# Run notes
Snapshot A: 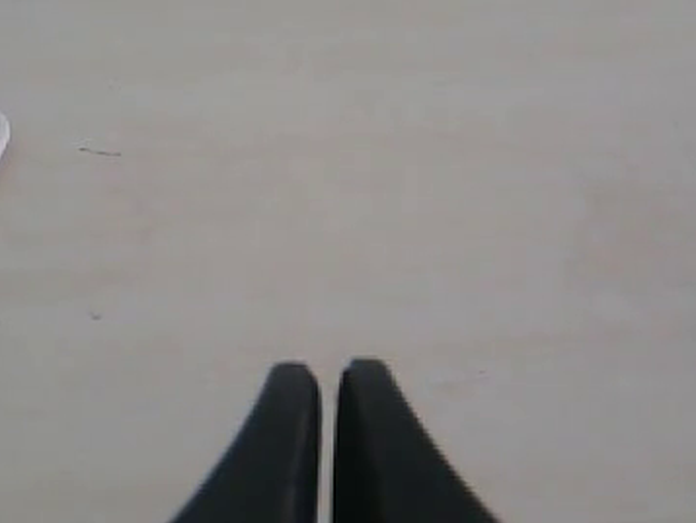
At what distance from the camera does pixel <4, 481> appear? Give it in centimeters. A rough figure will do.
33 centimeters

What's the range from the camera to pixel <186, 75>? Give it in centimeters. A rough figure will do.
54 centimeters

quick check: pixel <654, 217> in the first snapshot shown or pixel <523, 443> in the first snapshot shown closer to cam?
pixel <523, 443> in the first snapshot shown

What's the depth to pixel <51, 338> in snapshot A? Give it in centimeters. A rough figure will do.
38 centimeters

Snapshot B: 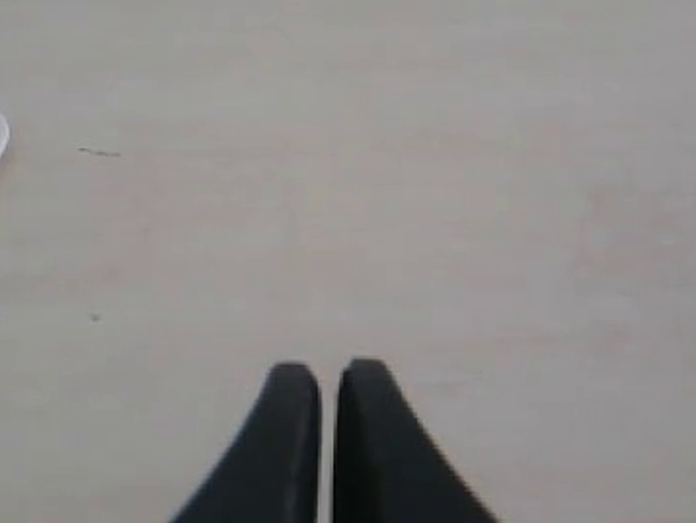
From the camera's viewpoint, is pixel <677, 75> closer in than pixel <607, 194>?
no

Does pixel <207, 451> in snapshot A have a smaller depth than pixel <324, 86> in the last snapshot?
yes

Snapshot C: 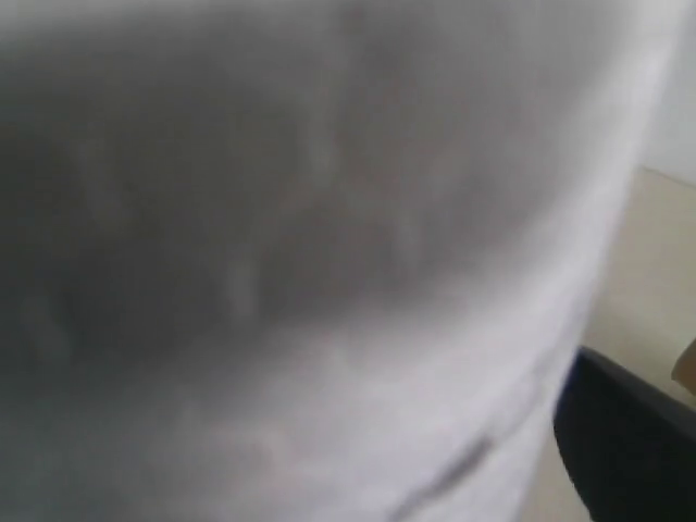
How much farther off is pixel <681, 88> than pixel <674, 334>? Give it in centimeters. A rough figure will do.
8 centimeters

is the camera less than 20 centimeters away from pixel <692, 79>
no

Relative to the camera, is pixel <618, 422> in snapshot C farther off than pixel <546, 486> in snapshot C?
no

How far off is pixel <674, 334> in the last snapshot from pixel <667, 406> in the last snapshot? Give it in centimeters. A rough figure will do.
27 centimeters

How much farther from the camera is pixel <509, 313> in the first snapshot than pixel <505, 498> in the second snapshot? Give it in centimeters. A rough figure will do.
6 centimeters

